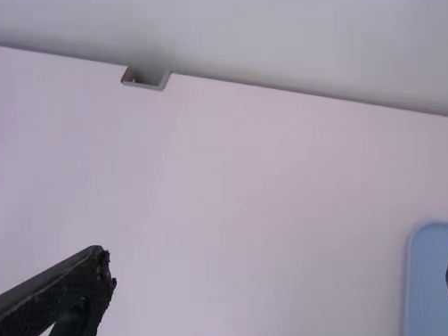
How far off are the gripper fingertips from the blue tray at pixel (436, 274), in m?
0.317 meters.

